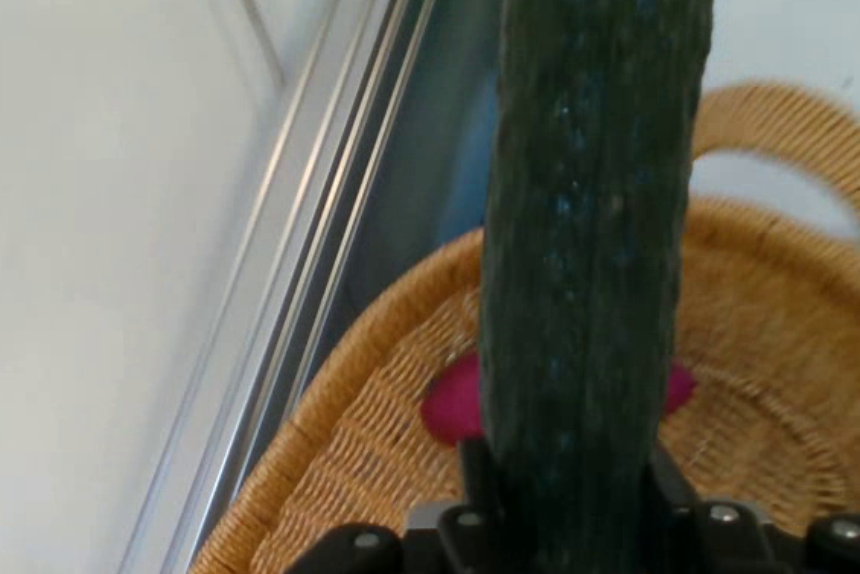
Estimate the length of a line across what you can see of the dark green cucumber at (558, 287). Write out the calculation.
Physical size ≈ 3.2 cm
Edges: (483, 278), (676, 301)
Apparent size = sqrt((676 - 483)^2 + (301 - 278)^2) = 194 px
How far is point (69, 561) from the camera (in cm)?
50.5
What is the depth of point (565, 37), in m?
0.134
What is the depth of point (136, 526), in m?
0.527
